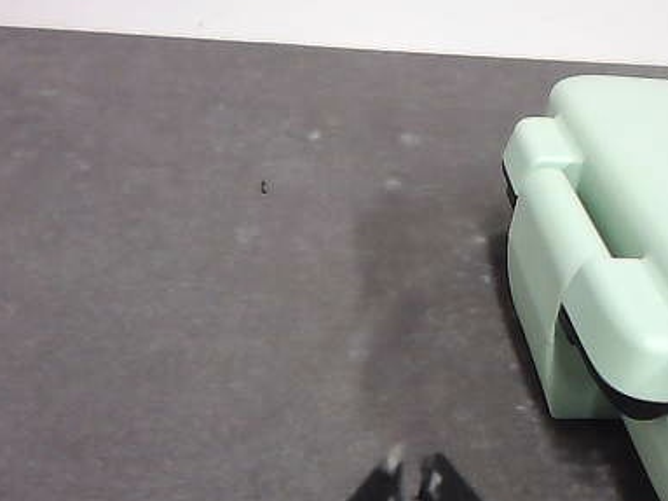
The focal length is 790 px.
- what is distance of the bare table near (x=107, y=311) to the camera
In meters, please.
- 0.357 m
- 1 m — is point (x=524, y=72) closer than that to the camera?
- Yes
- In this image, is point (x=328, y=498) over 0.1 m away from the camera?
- Yes
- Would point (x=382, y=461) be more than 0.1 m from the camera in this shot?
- Yes
